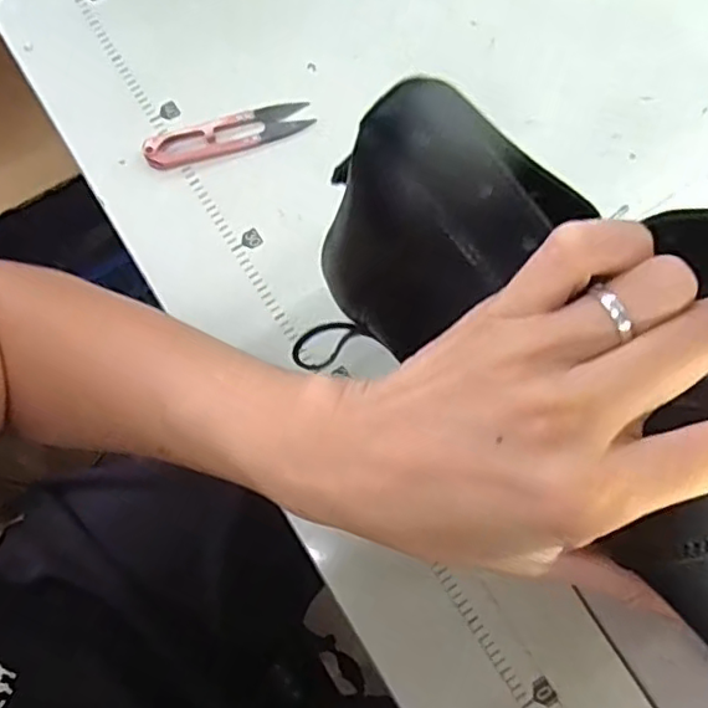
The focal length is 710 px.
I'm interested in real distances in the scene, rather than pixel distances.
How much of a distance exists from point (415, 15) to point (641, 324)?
0.334 meters

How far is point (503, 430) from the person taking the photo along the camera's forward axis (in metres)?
0.201

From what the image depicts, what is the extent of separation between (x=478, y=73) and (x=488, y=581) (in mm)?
306

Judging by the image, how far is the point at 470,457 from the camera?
0.207 m

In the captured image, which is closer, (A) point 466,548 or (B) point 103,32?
(A) point 466,548

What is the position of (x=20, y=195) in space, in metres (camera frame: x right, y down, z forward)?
(-0.279, -0.132, 0.605)

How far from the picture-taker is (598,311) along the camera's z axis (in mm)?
202

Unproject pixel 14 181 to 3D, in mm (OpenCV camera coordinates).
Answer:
(-283, -143, 604)

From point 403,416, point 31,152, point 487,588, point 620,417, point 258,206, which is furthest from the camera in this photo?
point 31,152

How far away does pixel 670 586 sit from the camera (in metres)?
0.208

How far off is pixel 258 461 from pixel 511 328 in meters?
0.101

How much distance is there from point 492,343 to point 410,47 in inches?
11.90

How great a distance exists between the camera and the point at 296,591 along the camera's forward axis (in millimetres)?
528

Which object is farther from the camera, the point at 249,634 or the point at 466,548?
the point at 249,634

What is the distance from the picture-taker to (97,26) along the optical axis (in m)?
0.458

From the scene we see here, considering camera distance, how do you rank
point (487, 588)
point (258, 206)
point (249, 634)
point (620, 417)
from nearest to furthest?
point (620, 417) → point (487, 588) → point (258, 206) → point (249, 634)

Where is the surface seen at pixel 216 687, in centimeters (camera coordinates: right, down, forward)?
(-9.8, 23.9, 50.3)

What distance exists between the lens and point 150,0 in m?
0.466

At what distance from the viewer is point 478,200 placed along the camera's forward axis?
8.63 inches

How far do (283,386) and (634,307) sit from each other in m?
0.118

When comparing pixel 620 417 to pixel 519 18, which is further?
pixel 519 18

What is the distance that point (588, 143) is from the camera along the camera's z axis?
44.4 centimetres

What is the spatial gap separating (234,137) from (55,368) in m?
0.208
